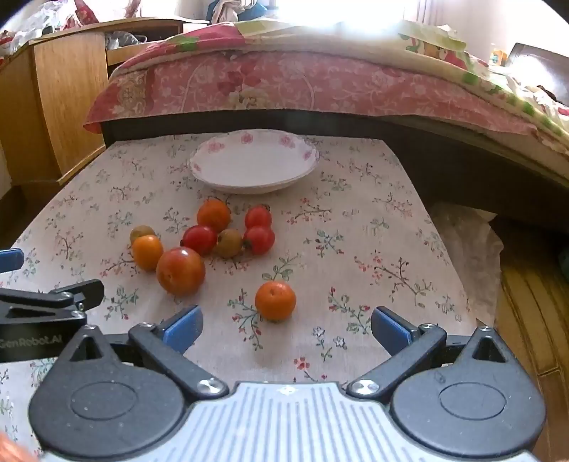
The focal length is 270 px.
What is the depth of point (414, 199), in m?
0.34
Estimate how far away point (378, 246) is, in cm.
27.2
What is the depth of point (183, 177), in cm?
36.3
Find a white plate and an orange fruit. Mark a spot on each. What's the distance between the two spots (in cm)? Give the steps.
White plate: pixel (258, 161), depth ≈ 38.3 cm
Orange fruit: pixel (275, 299), depth ≈ 19.9 cm
Offset across the image ≈ 17.2 cm
Depth offset = 38.3 − 19.9 = 18.4 cm
Straight-line distance = √(offset across the image² + depth offset²) = √(17.2² + 18.4²) = 25.2 cm
